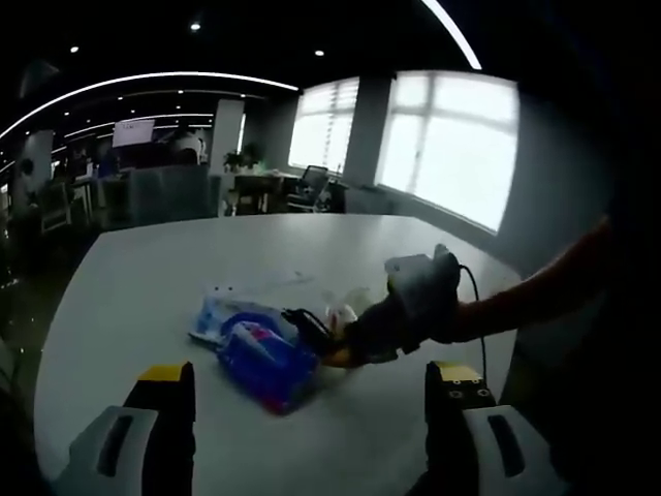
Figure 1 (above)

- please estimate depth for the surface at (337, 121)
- Approximately 2.95 metres.
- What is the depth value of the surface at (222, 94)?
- That's 3.64 metres.
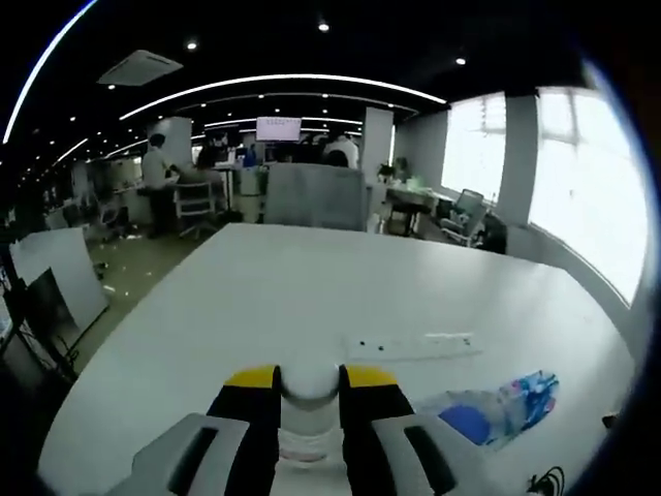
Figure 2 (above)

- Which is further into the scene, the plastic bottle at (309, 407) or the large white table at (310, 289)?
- I'd go with the large white table.
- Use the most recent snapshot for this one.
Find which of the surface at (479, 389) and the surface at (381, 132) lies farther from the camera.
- The surface at (381, 132), by depth.
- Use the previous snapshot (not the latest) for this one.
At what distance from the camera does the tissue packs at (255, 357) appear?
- It's 0.29 metres away.
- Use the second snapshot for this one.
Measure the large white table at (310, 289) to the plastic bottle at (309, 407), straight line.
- 0.38 metres or so.
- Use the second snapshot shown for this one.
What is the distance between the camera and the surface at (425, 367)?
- Roughly 0.29 metres.
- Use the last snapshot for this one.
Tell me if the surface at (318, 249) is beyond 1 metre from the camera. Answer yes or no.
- no
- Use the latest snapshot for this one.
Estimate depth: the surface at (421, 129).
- It's roughly 3.94 metres from the lens.
